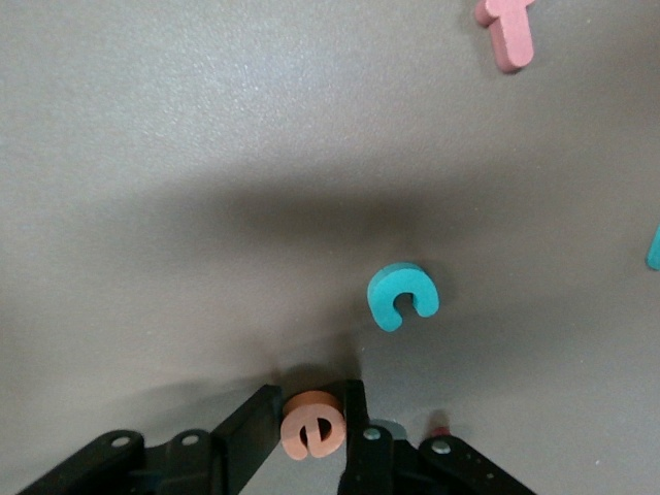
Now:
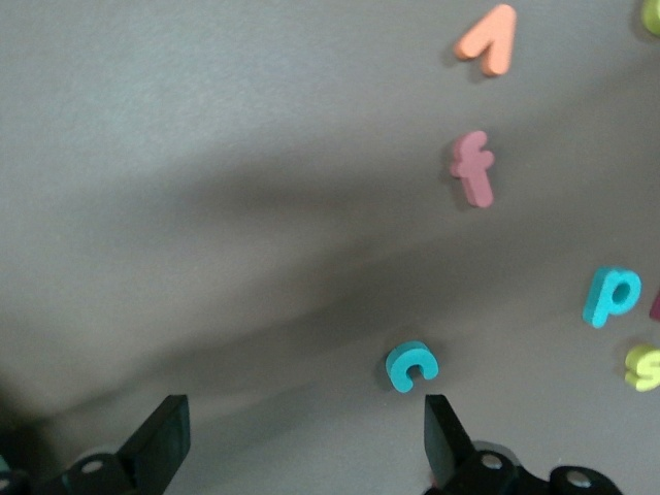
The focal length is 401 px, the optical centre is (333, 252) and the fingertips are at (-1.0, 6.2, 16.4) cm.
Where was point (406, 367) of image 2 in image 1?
[392, 294]
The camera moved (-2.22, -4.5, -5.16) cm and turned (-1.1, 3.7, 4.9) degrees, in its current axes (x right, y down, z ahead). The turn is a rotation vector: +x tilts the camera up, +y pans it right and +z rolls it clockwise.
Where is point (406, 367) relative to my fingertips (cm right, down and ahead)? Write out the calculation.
Same point in image 1: (392, 294)
Lens distortion: small
Without the rotation = (392, 294) rotated by (1.1, -3.7, -4.9) degrees = (369, 282)
Shift in y = 282 - 367 = -85 px
Pixels from centre = 282 - 252 = 30 px
Depth = (focal length × move down - pixels from centre × move ahead) / shift = (401 × (-4.5) - 30 × (-5.16)) / (-85) = (-1804.5 - (-154.8)) / (-85) = -1649.7 / (-85) = 19.4 cm
Right of the camera = (x - centre x) × depth / focal length = (406 - 333) × 19.4 / 401 = 3.5 cm
Down from the camera = (y - centre y) × depth / focal length = (367 - 252) × 19.4 / 401 = 5.6 cm
From the fingertips = (right, down, depth) - fingertips = (3.5, 5.6, 19.4) - (-1.0, 6.2, 16.4) = (4.5, -0.6, 3.0) cm
Would closing now pinch that exact spot? no
